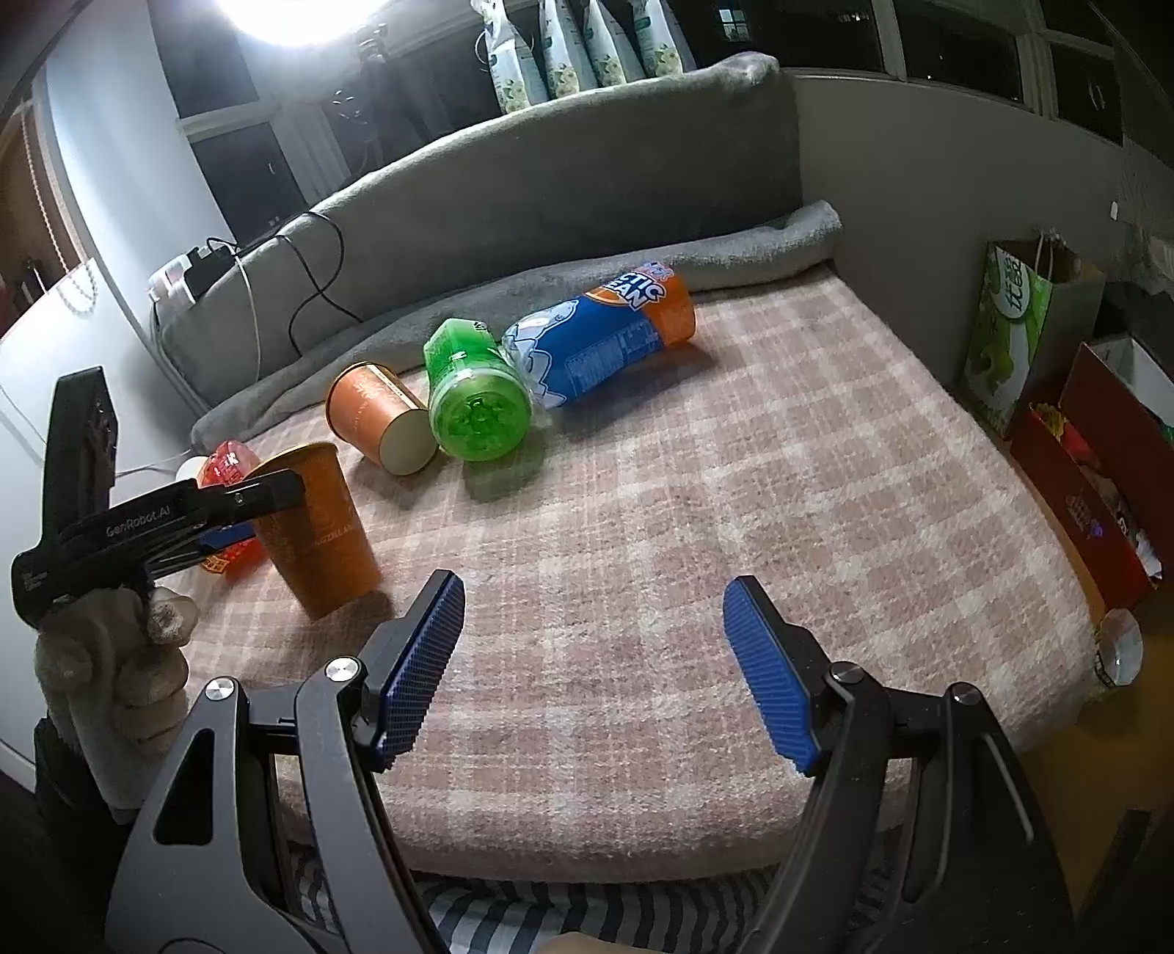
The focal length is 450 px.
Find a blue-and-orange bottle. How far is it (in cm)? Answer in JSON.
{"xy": [608, 338], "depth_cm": 27.8}
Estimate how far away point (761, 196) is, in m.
0.351
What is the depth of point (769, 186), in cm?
34.3
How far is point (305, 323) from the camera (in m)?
0.427
